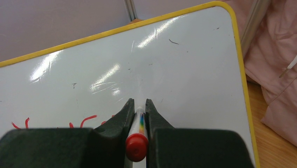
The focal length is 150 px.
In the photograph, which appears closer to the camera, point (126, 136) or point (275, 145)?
point (126, 136)

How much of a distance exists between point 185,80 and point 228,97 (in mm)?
68

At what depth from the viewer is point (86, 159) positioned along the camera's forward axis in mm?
39

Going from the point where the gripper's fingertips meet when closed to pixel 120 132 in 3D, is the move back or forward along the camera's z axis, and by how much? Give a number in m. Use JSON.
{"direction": "back", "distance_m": 0.078}

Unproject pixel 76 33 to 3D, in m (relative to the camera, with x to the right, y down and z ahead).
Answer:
(-0.296, -0.206, 0.624)

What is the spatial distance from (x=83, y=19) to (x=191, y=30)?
1.877 ft

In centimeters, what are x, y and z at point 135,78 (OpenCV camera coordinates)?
(-1.5, -0.6, 19.6)

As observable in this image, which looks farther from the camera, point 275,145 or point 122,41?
point 275,145

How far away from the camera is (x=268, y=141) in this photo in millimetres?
287

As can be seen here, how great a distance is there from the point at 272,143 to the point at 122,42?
331 millimetres

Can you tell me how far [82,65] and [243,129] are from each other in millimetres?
246

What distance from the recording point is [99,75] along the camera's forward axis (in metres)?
0.192

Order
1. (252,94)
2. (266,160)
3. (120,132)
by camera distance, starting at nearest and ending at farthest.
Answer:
(120,132) → (266,160) → (252,94)

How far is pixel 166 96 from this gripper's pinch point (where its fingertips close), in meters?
0.062

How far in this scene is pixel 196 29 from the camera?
193mm

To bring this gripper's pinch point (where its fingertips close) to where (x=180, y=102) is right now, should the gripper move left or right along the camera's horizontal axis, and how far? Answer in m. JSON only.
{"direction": "right", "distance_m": 0.051}

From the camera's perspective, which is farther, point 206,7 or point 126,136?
point 206,7

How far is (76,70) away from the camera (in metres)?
0.189

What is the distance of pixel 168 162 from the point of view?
0.101ft

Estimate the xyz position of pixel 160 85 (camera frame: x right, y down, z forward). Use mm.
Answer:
(18, 3, 200)

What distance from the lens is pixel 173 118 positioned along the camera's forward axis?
20.7 cm

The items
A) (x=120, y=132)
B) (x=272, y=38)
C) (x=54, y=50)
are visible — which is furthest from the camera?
(x=272, y=38)

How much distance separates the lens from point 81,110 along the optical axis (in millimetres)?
195

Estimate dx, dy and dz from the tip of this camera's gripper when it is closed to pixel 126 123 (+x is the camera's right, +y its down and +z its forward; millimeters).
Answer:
(-6, 4, -62)

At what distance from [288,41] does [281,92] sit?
84 millimetres

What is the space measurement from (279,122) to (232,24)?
0.675ft

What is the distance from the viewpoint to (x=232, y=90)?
0.210 metres
